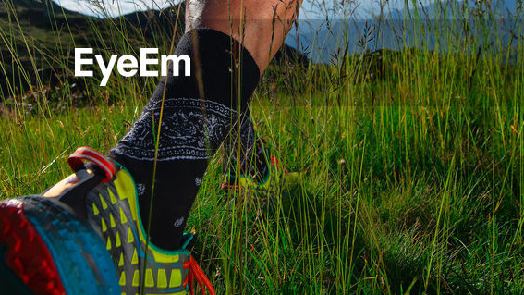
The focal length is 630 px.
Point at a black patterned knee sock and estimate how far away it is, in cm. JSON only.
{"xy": [185, 129], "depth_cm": 55.1}
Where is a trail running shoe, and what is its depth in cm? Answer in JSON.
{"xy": [88, 292], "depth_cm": 46.0}
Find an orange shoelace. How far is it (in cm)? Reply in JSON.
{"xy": [201, 288], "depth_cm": 58.3}
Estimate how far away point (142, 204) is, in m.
0.531
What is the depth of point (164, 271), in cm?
53.3
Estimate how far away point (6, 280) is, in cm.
46.3
